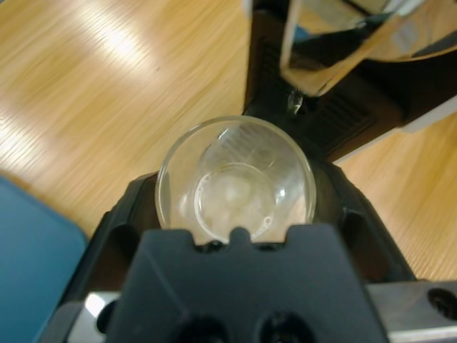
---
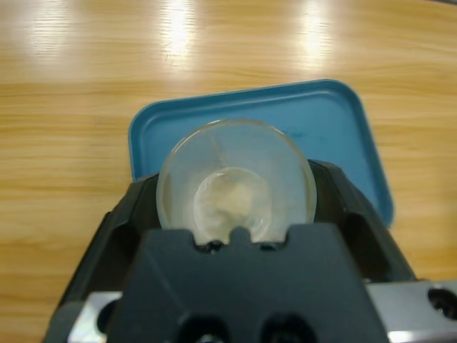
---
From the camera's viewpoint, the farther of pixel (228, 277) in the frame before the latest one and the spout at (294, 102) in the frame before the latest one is the spout at (294, 102) in the frame before the latest one.
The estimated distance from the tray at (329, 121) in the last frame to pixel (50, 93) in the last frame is thirty centimetres.
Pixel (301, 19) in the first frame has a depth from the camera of six centimetres.
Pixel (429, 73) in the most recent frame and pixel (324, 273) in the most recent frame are thirty-three centimetres apart.
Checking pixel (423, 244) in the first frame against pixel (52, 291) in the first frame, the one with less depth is pixel (52, 291) in the first frame.
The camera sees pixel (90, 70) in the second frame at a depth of twenty-three centimetres.
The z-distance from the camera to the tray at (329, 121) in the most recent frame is twenty-three centimetres.
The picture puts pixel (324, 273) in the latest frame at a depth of five centimetres.
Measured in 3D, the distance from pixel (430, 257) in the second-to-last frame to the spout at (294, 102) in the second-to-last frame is twenty-one centimetres.
